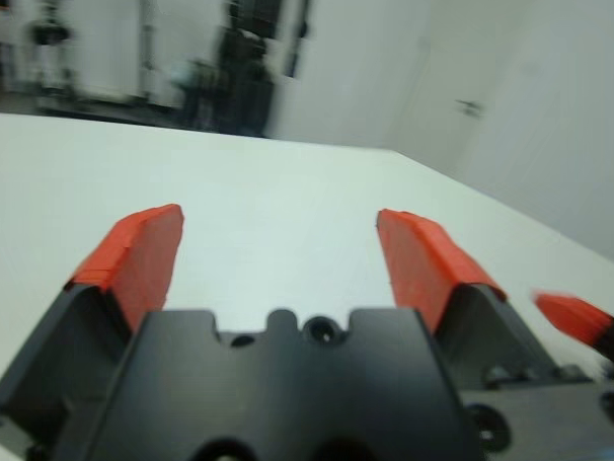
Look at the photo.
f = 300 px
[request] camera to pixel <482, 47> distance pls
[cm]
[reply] about 259 centimeters
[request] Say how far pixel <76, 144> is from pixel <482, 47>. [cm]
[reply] about 308 centimeters
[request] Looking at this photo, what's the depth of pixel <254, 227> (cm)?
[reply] about 36 centimeters
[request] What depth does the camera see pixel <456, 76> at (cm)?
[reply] about 281 centimeters
